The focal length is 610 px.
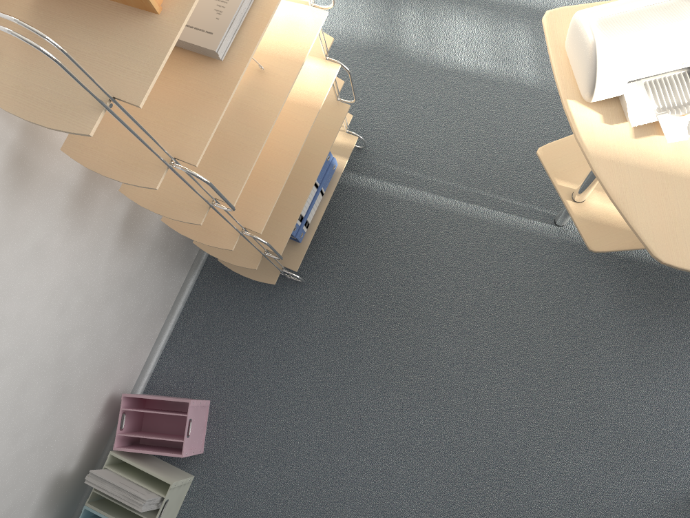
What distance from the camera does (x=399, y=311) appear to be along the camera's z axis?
2217mm

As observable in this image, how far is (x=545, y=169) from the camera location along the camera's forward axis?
199cm

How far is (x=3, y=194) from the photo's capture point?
1322 millimetres

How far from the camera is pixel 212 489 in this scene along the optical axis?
2155 mm

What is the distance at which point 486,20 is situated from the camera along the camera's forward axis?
8.02 feet

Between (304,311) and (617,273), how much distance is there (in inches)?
44.3

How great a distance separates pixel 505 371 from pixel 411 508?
564 millimetres

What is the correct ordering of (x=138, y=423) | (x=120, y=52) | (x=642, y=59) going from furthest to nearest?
(x=138, y=423) > (x=642, y=59) > (x=120, y=52)

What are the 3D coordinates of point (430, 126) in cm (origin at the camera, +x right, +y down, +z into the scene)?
(33, -51, 237)

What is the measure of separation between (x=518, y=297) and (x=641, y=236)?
2.47 feet

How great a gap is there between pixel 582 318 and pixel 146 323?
5.02ft

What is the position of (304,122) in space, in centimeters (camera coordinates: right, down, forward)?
(-12, -39, 174)

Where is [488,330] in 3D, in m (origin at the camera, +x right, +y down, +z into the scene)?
(0.51, 0.25, 2.16)

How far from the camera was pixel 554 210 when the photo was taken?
223cm

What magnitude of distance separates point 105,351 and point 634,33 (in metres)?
1.75

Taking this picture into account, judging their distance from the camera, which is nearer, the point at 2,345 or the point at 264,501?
the point at 2,345

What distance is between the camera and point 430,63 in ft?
7.97

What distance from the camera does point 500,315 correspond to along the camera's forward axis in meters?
2.17

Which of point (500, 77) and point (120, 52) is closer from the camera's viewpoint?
point (120, 52)

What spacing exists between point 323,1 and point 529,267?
1.39m

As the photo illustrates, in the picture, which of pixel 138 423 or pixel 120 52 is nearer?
pixel 120 52

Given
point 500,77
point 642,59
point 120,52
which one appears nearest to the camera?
point 120,52

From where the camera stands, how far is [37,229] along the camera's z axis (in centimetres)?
146
